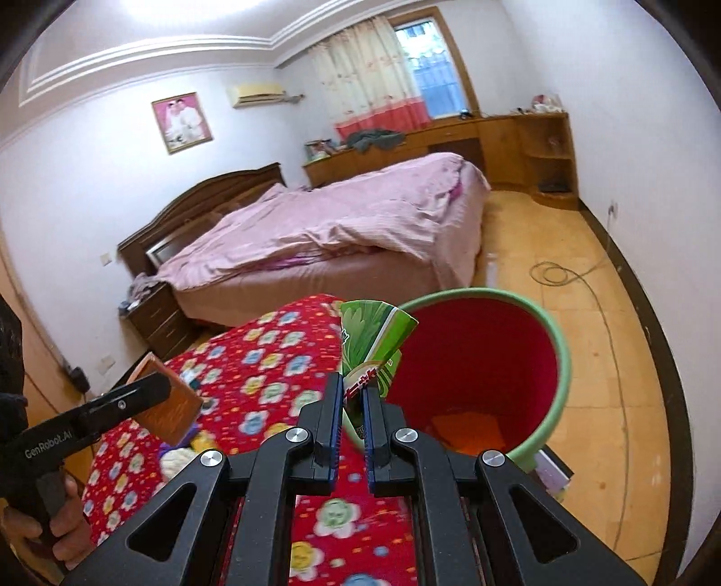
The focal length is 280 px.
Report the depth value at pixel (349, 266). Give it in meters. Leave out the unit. 0.913
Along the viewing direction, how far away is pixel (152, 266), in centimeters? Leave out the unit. 185.2
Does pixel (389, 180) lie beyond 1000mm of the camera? Yes.
